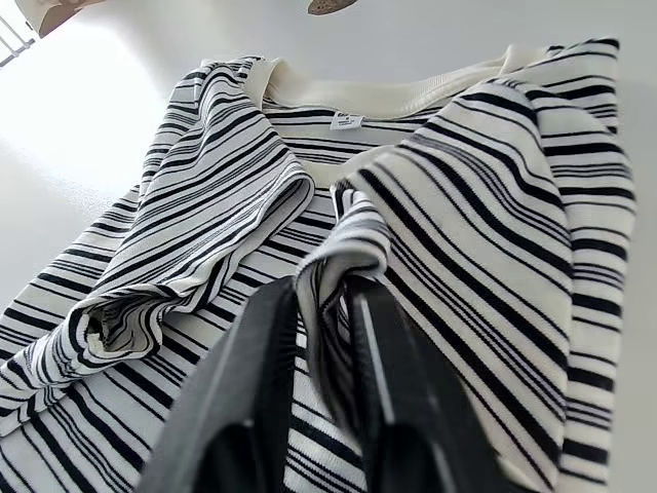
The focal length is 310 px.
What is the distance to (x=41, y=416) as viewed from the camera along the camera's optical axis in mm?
135

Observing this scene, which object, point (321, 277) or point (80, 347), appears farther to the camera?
point (80, 347)

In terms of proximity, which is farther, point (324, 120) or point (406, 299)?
point (324, 120)

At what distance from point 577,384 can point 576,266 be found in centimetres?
4.1

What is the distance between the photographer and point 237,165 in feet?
0.57

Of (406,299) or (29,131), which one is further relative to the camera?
(29,131)

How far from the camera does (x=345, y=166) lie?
0.16m

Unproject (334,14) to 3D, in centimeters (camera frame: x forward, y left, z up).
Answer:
(26.6, -0.6, 21.4)

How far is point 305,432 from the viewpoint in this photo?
101 millimetres

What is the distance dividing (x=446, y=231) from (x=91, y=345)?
149mm

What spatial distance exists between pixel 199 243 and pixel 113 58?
37.9 cm

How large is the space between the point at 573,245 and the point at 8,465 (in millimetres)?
242

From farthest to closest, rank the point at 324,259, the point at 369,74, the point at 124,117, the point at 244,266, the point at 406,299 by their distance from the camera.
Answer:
the point at 124,117 → the point at 369,74 → the point at 244,266 → the point at 406,299 → the point at 324,259

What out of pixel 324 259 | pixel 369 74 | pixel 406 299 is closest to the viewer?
pixel 324 259

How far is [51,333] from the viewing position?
0.458 feet

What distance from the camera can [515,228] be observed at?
4.61 inches

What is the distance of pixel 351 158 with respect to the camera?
6.46 inches

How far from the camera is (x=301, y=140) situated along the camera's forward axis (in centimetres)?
18.5

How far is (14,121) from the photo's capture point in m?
0.36

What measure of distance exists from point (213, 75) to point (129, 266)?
143mm

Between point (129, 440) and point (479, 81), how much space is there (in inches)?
8.87

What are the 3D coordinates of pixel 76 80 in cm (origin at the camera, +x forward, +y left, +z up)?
(37.0, 30.1, 22.3)

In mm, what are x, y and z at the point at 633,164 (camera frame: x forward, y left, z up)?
(119, -119, 39)
